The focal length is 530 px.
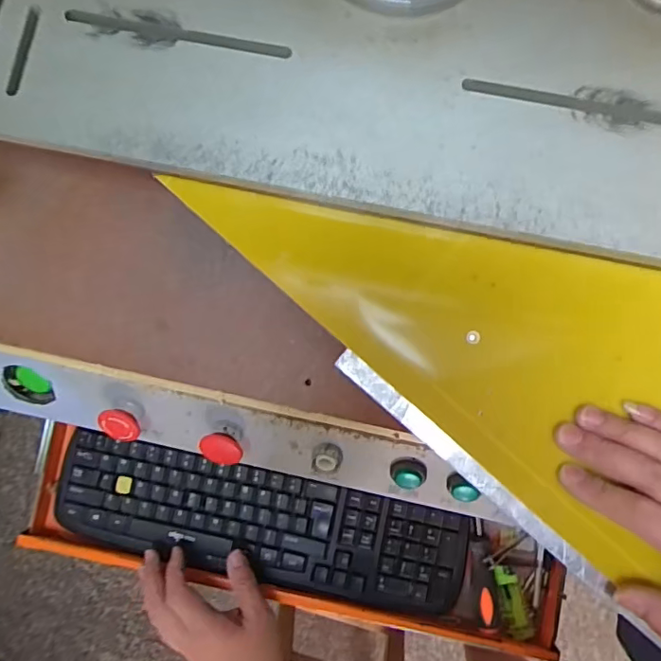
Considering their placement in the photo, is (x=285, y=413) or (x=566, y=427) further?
(x=285, y=413)

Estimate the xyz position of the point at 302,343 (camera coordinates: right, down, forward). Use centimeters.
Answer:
(-2.3, 1.1, 44.4)

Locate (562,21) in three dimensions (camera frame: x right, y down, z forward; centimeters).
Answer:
(15.4, -20.5, 35.3)

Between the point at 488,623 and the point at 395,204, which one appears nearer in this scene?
the point at 395,204

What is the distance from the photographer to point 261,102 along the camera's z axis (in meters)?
0.357

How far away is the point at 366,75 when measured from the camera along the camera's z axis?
35.2 cm

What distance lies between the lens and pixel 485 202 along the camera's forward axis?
0.340 m

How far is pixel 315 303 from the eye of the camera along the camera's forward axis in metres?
0.739

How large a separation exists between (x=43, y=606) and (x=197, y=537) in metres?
0.853

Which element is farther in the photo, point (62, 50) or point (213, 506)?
point (213, 506)

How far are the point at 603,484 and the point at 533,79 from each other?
0.854 feet

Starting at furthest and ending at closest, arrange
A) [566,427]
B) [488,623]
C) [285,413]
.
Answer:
1. [488,623]
2. [285,413]
3. [566,427]

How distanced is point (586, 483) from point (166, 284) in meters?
0.362

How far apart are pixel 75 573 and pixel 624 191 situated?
1252 mm

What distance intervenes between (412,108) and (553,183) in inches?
4.05

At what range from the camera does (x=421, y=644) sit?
3.968 ft

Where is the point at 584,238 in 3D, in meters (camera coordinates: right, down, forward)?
(0.160, -0.058, 0.336)

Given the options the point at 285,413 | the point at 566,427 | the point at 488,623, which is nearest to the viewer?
the point at 566,427

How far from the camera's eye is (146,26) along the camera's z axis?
36.7 centimetres

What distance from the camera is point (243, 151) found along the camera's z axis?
0.355 meters

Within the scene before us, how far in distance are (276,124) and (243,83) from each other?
3.7 cm

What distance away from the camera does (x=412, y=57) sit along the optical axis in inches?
13.82

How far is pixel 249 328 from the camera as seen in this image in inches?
17.89
